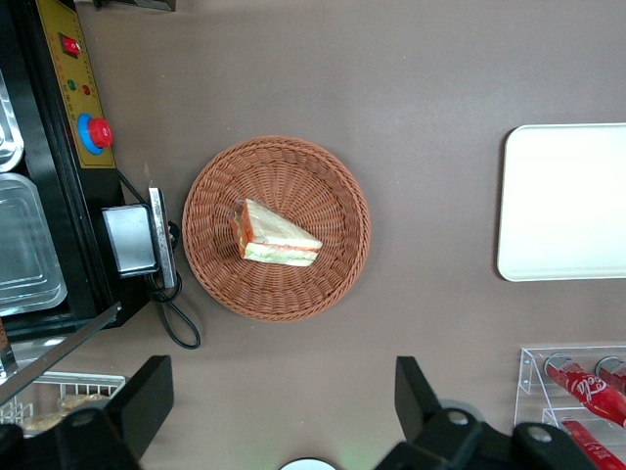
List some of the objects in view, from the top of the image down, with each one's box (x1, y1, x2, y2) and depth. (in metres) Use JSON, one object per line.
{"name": "black machine", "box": [0, 0, 149, 341], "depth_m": 0.469}
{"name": "white rectangular tray", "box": [498, 123, 626, 281], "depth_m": 0.649}
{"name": "round wicker basket", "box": [183, 136, 371, 322], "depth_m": 0.615}
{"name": "clear plastic container", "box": [0, 173, 67, 316], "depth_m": 0.544}
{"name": "wrapped sandwich", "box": [232, 199, 322, 266], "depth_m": 0.523}
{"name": "clear plastic bin", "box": [514, 346, 626, 461], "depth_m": 0.720}
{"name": "red soda bottle", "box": [544, 354, 626, 427], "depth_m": 0.617}
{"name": "white wire basket", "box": [0, 371, 126, 425], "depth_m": 0.691}

